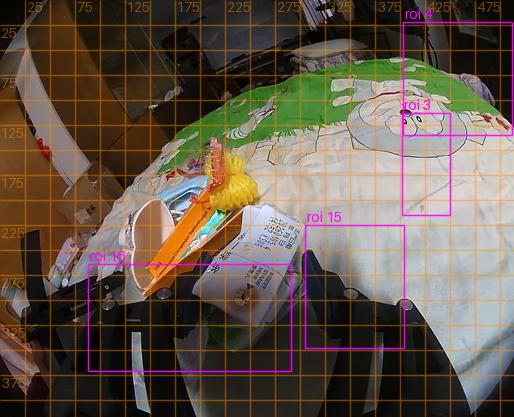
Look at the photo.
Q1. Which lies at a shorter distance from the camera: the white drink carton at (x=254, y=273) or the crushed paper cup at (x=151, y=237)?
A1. Of the white drink carton at (x=254, y=273) and the crushed paper cup at (x=151, y=237), the shallower in depth is the white drink carton.

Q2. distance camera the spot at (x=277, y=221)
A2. Along the camera's viewing axis, the spot at (x=277, y=221) is 11.7 centimeters out.

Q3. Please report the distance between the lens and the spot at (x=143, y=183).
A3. The spot at (x=143, y=183) has a depth from the camera of 38.2 centimeters.

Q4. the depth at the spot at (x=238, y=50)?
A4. The photo places the spot at (x=238, y=50) at a depth of 233.1 centimeters.

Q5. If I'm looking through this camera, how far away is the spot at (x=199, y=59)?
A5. From where the picture was taken, the spot at (x=199, y=59) is about 237.3 centimeters away.

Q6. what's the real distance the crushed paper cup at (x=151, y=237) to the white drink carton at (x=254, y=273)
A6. In the real scene, the crushed paper cup at (x=151, y=237) and the white drink carton at (x=254, y=273) are separated by 11.7 centimeters, point to point.

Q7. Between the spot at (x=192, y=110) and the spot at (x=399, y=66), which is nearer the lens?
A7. Measured from the camera, the closer of the spot at (x=399, y=66) and the spot at (x=192, y=110) is the spot at (x=399, y=66).

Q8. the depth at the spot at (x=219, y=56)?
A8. The spot at (x=219, y=56) sits 236.4 centimeters from the camera.

